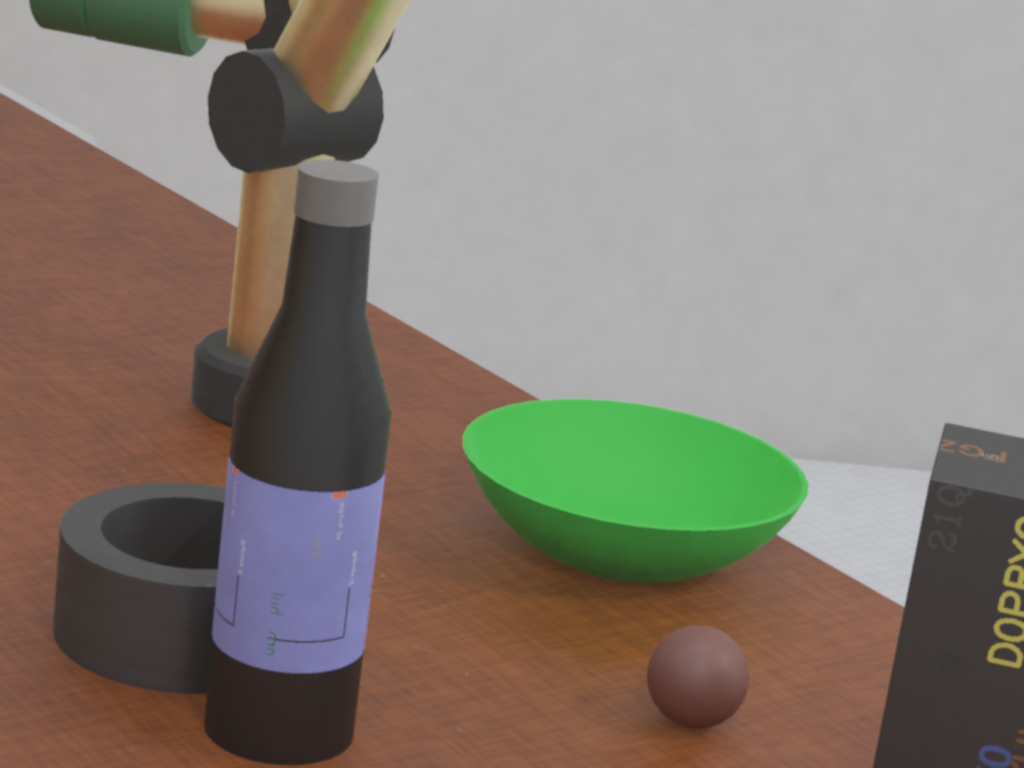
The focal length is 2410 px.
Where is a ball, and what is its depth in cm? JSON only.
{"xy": [698, 677], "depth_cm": 98.8}
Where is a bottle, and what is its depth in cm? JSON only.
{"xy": [303, 494], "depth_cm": 89.9}
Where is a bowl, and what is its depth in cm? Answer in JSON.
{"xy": [632, 486], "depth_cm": 123.4}
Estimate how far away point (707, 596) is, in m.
1.144
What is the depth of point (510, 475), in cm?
120.4
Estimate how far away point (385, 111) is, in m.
3.666
